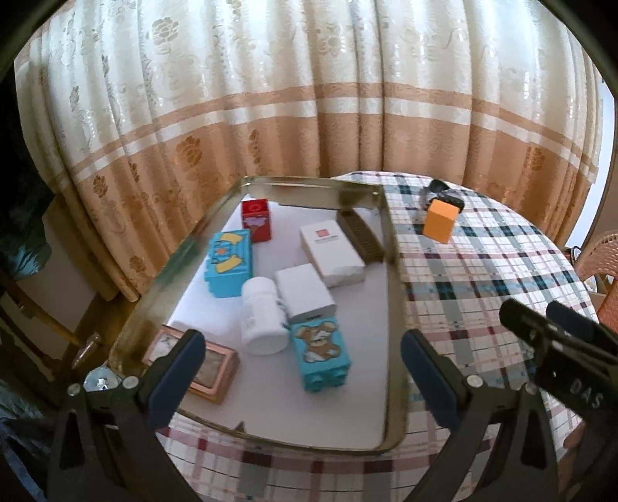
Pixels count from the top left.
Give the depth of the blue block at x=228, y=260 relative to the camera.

20.4 cm.

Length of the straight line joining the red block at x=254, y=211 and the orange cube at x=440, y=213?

22.1 cm.

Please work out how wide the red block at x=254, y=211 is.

2.9 cm.

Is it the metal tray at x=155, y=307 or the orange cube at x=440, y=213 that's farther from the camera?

The orange cube.

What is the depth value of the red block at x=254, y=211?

24.8 cm.

